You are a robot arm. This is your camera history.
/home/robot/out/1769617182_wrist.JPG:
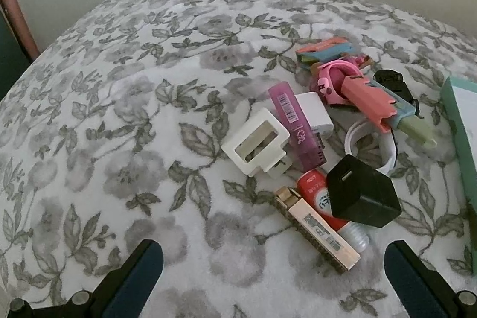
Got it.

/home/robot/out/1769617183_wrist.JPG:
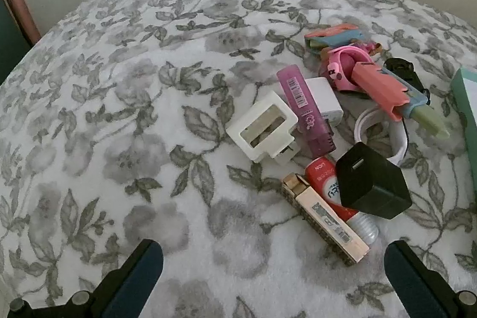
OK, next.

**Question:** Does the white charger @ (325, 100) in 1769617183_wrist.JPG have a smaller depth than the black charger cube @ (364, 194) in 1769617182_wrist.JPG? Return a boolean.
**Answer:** false

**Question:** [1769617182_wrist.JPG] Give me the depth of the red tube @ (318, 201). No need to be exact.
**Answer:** approx. 0.20 m

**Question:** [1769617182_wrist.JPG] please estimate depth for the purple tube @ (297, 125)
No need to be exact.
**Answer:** approx. 0.22 m

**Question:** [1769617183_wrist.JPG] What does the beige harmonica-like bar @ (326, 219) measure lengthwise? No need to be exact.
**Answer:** approx. 0.08 m

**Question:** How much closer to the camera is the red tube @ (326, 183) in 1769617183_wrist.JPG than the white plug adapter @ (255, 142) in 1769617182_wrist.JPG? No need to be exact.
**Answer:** 0.03 m

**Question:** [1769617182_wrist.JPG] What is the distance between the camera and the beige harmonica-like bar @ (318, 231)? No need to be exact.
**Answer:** approx. 0.19 m

